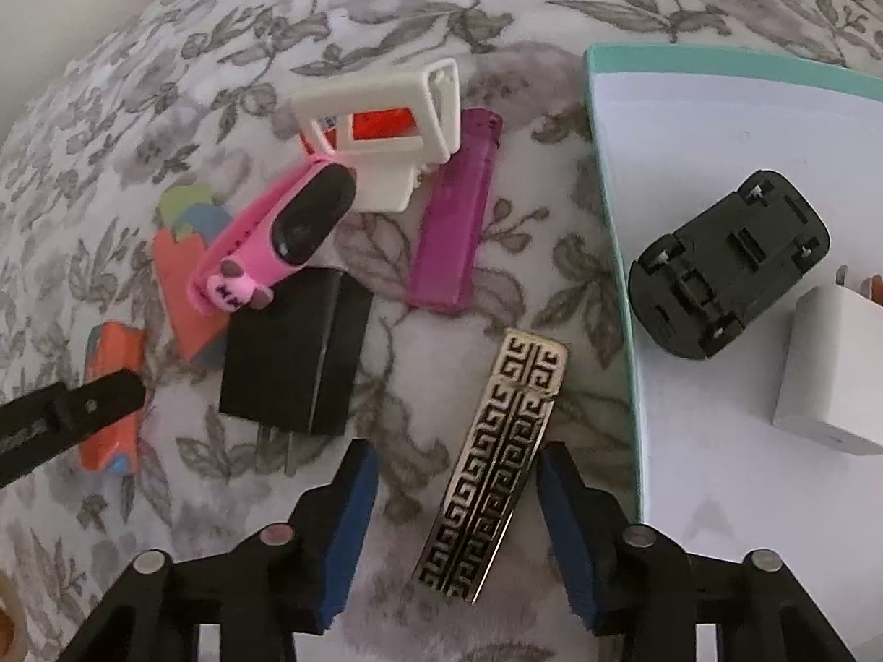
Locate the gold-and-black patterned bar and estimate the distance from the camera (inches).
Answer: column 496, row 468, 4.7 inches
